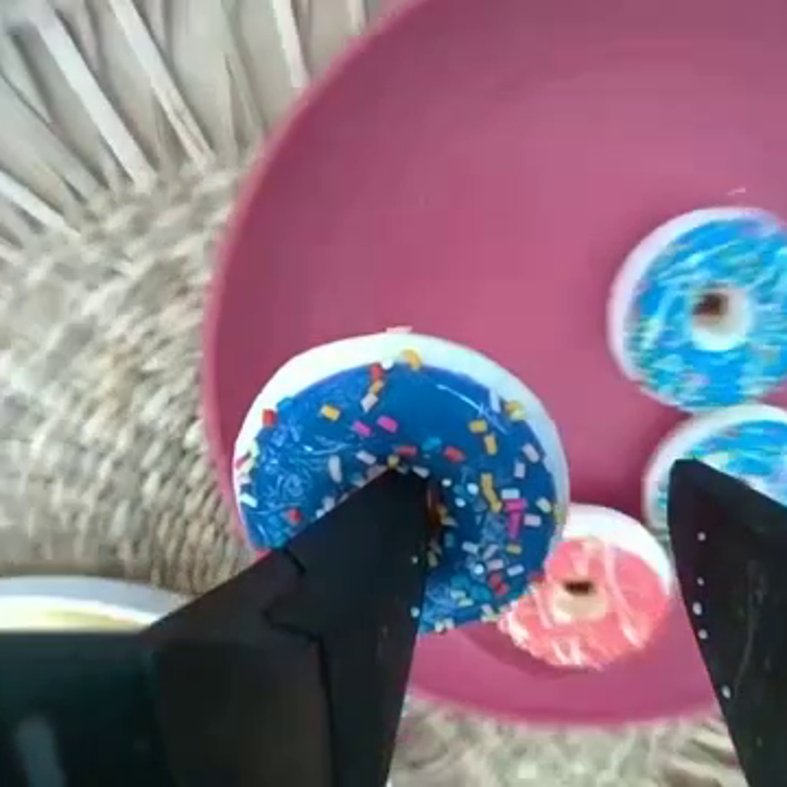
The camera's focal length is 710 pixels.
If the two objects switched spots, which would shift left in the camera's view, the blue-iced donut at x=718, y=291 or the red-pink donut at x=582, y=621?
1) the blue-iced donut
2) the red-pink donut
1
Assuming the lens faces north, is the red-pink donut at x=582, y=621 west or east of the blue-iced donut at x=718, y=291?
1) east
2) west
2
